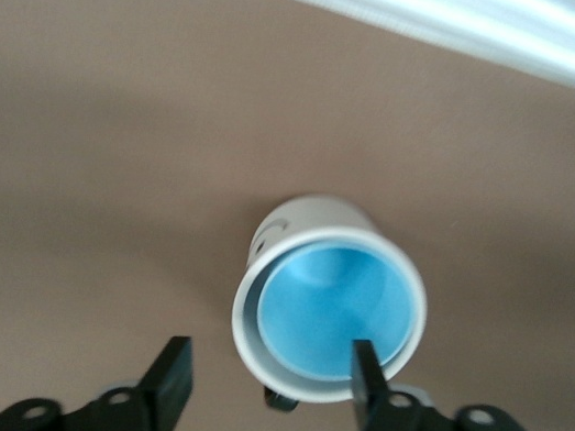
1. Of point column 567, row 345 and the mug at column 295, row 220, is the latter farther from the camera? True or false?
false
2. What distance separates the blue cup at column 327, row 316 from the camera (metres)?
0.244 metres, roughly.
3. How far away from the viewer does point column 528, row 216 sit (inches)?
Roughly 10.9 inches from the viewpoint.
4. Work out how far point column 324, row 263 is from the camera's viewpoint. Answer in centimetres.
Somewhere near 26.8 centimetres.
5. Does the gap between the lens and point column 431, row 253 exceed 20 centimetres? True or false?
true
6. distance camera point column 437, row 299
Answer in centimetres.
Roughly 29.3 centimetres from the viewpoint.
